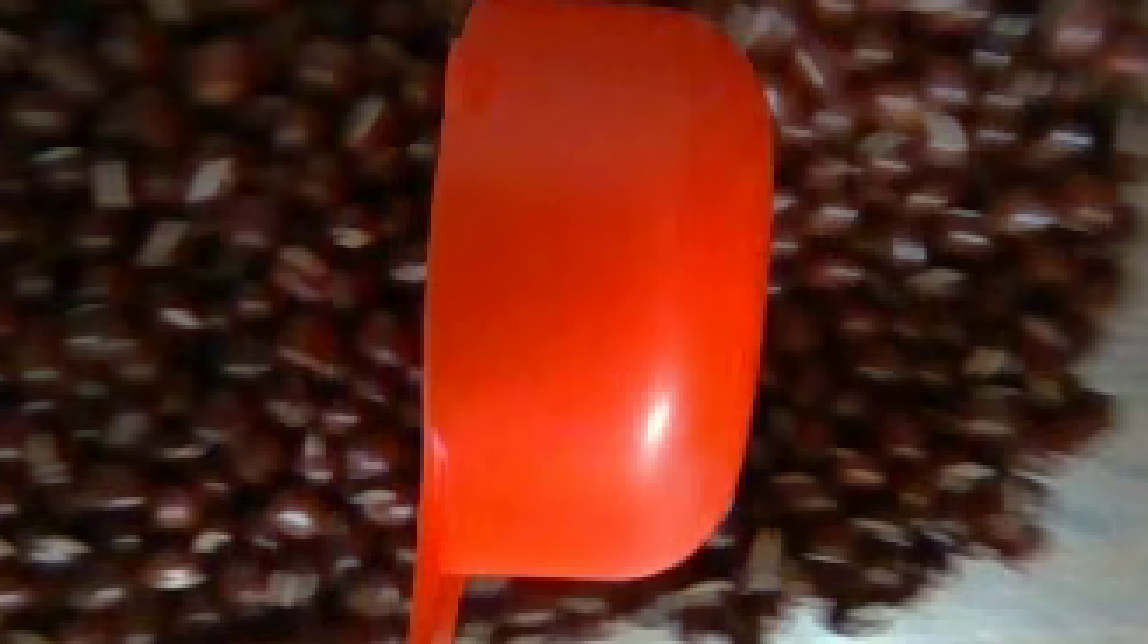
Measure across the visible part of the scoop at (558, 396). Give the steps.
Actual span ≈ 2.9 cm
Edge pixels: (423, 388), (752, 409)
Apparent span = √((752 - 423)² + (409 - 388)²) = 330 px
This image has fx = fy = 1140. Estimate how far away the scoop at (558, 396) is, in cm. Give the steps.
Depth = focal length × actual span / apparent span = 1140 × 2.9 / 330 = 10.0 cm
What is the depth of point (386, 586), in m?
0.132
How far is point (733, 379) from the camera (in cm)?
9.9
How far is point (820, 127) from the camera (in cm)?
12.2
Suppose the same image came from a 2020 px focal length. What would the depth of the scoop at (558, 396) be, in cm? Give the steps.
Depth = focal length × actual span / apparent span = 2020 × 2.9 / 330 = 17.8 cm
